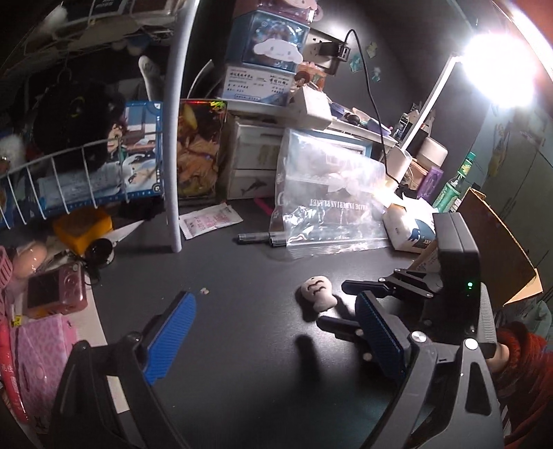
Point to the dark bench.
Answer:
[242,345]

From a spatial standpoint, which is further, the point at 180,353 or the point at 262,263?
the point at 262,263

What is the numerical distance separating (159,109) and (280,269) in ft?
0.783

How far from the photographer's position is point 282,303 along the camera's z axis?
8.77 inches

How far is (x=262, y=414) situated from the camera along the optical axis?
0.436 feet

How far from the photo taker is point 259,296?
22.3 centimetres

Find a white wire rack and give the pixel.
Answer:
(80, 166)

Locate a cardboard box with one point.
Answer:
[494,249]

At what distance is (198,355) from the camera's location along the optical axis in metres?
0.160

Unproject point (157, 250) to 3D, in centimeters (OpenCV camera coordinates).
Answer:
(-14.4, 2.0, 22.8)

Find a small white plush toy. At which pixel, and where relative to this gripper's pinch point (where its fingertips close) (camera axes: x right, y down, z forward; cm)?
(317, 293), offset (4.6, 3.0, 9.2)

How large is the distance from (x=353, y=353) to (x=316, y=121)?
0.282m

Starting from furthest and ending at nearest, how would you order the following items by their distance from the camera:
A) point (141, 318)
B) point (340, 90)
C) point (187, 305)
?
1. point (340, 90)
2. point (141, 318)
3. point (187, 305)

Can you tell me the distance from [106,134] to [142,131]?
0.169 ft

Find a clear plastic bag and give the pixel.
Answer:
(328, 204)

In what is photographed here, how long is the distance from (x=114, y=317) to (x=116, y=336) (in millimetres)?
21

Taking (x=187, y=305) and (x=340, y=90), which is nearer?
(x=187, y=305)

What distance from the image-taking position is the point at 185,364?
0.150 metres

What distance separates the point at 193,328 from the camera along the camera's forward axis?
178 millimetres

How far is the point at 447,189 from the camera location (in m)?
0.413

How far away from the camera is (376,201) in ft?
1.162

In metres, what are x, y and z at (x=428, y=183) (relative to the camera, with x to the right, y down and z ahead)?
(0.461, -0.152, 0.506)

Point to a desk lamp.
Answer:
(498,66)
